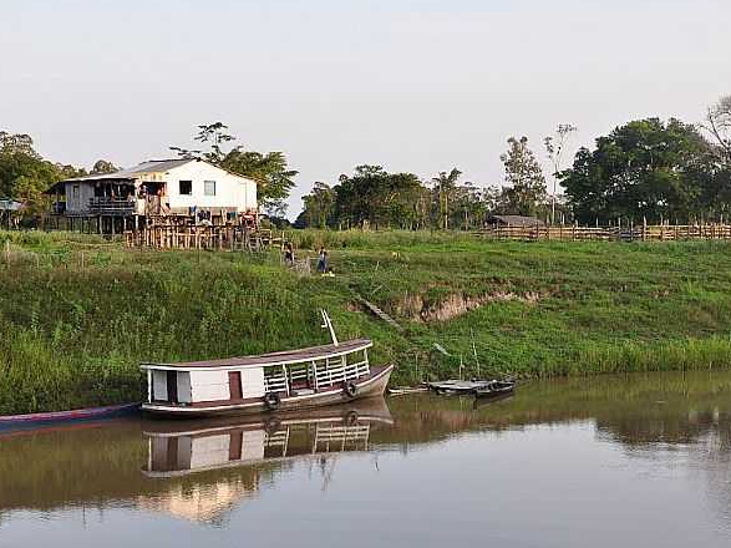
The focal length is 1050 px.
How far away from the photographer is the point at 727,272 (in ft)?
143

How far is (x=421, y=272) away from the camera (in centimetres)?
3762

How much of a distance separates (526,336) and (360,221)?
38.1 m

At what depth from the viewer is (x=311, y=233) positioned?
168 feet

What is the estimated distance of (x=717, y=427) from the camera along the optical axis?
24890mm

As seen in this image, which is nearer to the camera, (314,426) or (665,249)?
(314,426)

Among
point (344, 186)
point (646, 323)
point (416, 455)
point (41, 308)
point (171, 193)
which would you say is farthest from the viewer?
point (344, 186)

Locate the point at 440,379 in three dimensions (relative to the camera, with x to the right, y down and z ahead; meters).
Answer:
(2.16, 3.05, 30.39)

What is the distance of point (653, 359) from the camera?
3213 centimetres

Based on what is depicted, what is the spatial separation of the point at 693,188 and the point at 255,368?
174 ft

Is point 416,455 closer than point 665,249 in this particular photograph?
Yes

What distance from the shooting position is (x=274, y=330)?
30.3 metres

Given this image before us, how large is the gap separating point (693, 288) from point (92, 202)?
2897 centimetres

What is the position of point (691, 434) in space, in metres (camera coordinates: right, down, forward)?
(7.61, 3.73, 24.33)

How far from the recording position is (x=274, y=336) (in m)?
30.0

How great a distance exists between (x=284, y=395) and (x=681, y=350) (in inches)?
531

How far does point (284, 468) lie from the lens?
21.6 meters

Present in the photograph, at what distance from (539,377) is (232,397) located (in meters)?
10.0

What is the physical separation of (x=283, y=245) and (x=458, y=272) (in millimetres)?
9276

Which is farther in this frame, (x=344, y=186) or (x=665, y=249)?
(x=344, y=186)

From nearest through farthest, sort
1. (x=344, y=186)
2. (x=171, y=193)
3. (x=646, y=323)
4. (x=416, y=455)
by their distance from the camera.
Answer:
(x=416, y=455) < (x=646, y=323) < (x=171, y=193) < (x=344, y=186)

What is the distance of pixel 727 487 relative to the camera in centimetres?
1936

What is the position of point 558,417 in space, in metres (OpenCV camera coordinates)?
(4.85, 3.61, 26.30)
